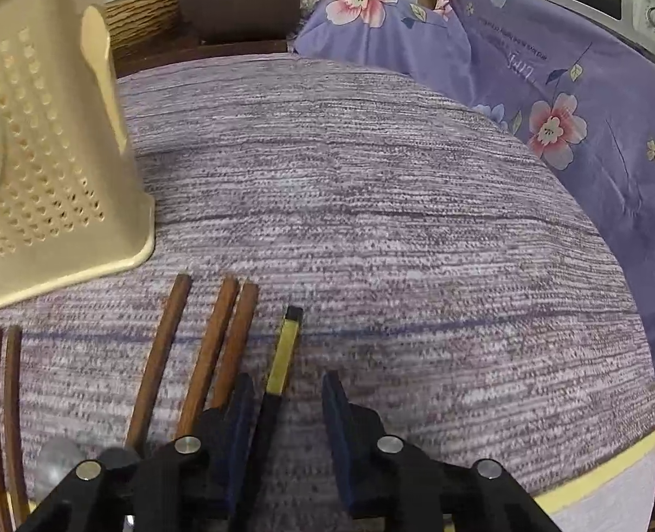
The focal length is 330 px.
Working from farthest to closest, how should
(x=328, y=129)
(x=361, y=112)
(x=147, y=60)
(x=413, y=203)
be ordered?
(x=147, y=60)
(x=361, y=112)
(x=328, y=129)
(x=413, y=203)

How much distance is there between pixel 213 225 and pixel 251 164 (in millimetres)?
65

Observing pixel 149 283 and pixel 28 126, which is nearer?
pixel 28 126

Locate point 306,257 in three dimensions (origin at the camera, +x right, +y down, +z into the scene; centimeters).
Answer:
(-1.1, -0.4, 16.9)

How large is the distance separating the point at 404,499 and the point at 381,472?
0.044 feet

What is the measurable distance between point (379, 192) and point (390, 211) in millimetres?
17

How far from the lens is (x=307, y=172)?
0.215 m

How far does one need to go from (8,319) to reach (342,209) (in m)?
0.213

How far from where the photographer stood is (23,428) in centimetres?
9.1

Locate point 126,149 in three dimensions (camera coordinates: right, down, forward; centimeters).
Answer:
(-10.0, -6.2, 14.1)

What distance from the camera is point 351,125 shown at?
26.7cm

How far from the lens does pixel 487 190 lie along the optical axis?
8.74 inches

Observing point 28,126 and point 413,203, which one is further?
point 413,203

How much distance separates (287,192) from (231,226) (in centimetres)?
4.4

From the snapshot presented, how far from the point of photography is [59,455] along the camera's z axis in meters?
0.085

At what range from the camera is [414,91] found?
0.330 m

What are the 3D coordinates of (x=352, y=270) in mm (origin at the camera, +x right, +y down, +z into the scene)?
(12, 2, 166)

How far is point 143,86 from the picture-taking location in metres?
0.342

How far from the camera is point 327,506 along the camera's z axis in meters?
0.097

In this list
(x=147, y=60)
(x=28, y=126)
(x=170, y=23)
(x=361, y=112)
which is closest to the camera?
(x=28, y=126)

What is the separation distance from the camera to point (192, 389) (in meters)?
0.116

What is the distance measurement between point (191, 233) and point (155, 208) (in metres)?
0.039

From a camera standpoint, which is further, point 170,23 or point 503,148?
point 170,23
